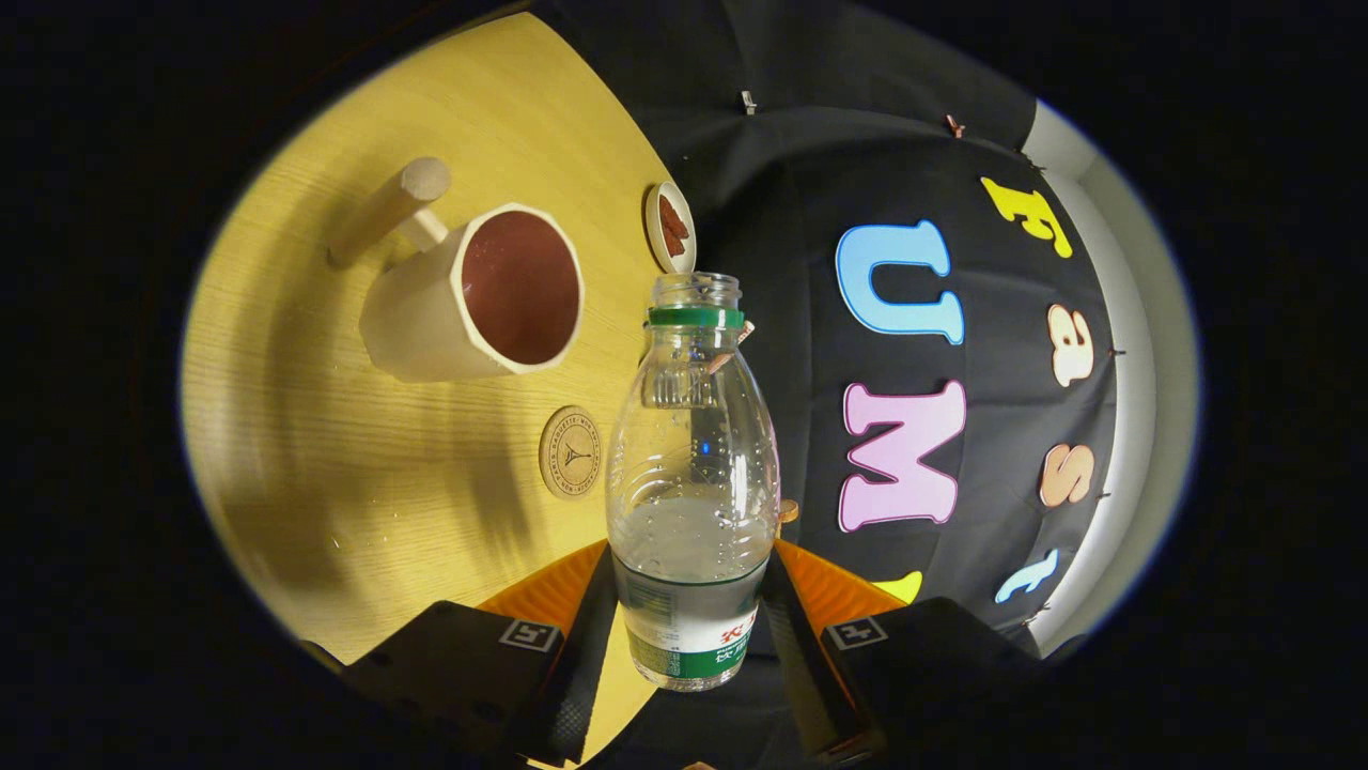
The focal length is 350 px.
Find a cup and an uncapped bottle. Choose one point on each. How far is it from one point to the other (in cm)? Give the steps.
Cup: pixel (475, 293), depth ≈ 16.2 cm
Uncapped bottle: pixel (693, 471), depth ≈ 9.8 cm
Gap across the image ≈ 15.3 cm
Depth gap = 16.2 - 9.8 = 6.4 cm
Total distance = √(gap across the image² + depth gap²) = √(15.3² + 6.4²) = 16.6 cm
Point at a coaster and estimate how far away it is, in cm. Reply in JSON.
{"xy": [571, 452], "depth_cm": 28.3}
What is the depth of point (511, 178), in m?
0.244
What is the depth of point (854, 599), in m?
0.083
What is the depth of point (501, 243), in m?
0.135
